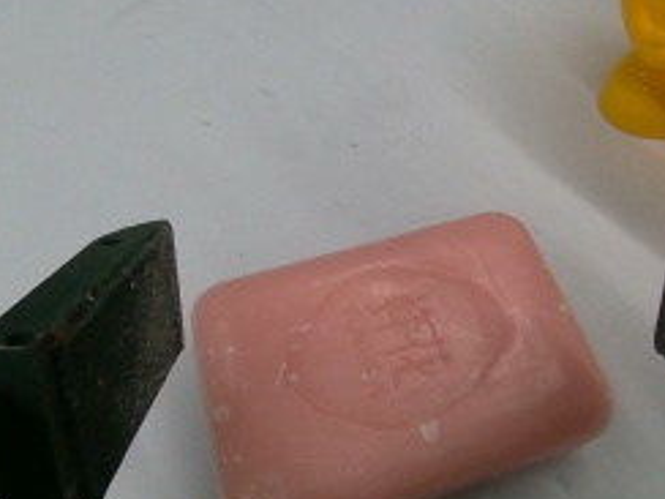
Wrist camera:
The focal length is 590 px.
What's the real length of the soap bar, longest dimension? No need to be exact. 7 cm
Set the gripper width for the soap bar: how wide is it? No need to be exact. 5 cm
